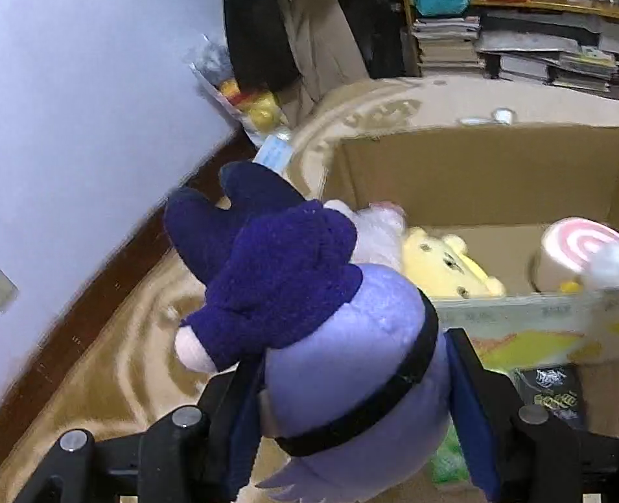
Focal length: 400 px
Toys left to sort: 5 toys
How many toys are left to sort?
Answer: 5 toys
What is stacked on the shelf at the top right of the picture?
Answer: Books and papers
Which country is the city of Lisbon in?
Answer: Portugal
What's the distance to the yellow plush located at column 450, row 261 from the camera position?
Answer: around 0.273 m
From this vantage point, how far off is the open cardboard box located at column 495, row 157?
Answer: around 0.275 m
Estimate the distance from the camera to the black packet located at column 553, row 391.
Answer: around 0.215 m
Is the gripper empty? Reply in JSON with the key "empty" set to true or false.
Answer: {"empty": false}
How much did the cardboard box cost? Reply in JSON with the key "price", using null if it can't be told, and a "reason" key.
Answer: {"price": null, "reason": "The photo can't show what the box cost."}
